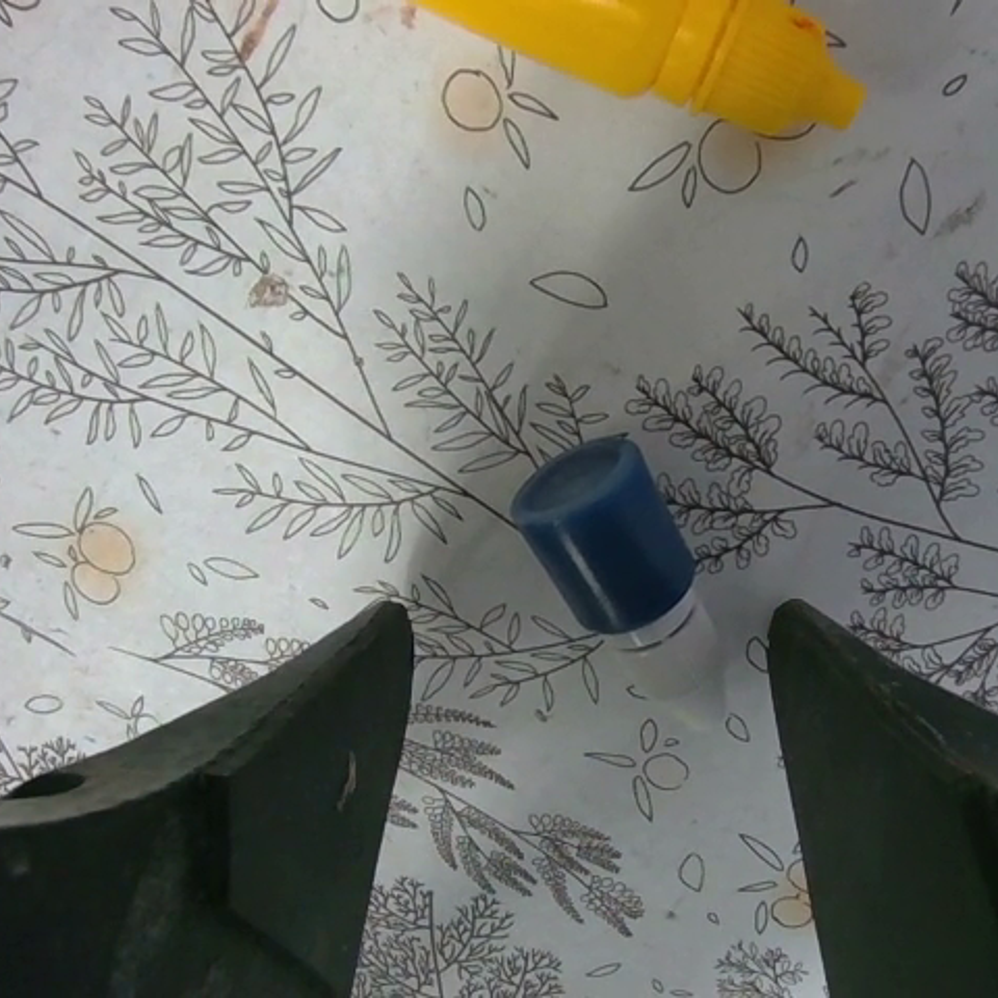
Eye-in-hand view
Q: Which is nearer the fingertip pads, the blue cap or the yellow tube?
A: The jaws are nearer to one of the blue cap and the yellow tube, namely the blue cap.
